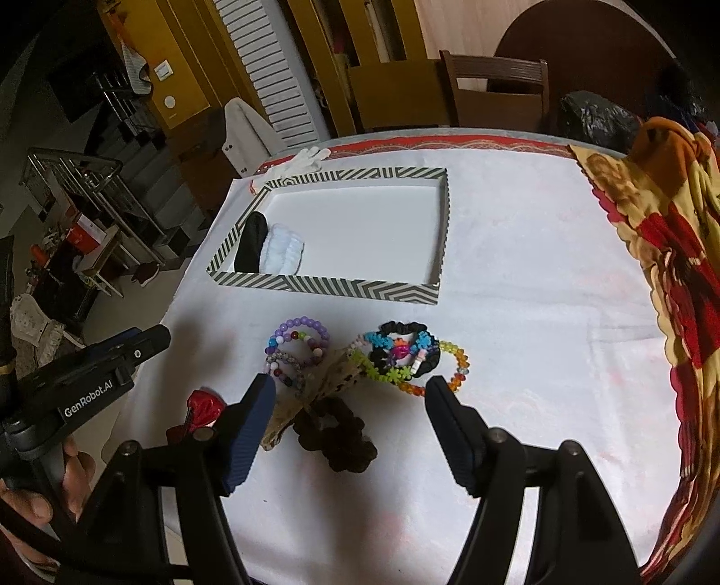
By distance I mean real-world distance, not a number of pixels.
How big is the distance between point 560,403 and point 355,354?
21.1cm

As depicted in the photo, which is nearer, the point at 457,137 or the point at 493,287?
the point at 493,287

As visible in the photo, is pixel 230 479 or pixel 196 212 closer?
pixel 230 479

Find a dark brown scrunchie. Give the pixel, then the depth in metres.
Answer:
(341, 439), 0.220 metres

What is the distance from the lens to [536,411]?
0.198m

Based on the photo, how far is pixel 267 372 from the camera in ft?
0.948

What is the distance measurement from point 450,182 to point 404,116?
0.662 meters

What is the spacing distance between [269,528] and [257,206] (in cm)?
48.6

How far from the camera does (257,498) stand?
21.9 centimetres

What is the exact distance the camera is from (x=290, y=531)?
0.195 m

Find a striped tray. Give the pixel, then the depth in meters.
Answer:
[324,285], 0.311 meters

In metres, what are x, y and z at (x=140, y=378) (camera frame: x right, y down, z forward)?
(-0.343, 0.117, 0.350)

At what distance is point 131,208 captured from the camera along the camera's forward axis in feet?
5.486

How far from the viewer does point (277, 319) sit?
33.3 cm

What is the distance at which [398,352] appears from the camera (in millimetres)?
258

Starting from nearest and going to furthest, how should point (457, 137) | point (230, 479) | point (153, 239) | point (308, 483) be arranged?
point (230, 479) → point (308, 483) → point (457, 137) → point (153, 239)

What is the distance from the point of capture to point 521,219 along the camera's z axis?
0.319 metres

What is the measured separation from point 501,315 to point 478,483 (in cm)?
23.7

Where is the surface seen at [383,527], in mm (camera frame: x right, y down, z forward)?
(31, 191, 182)
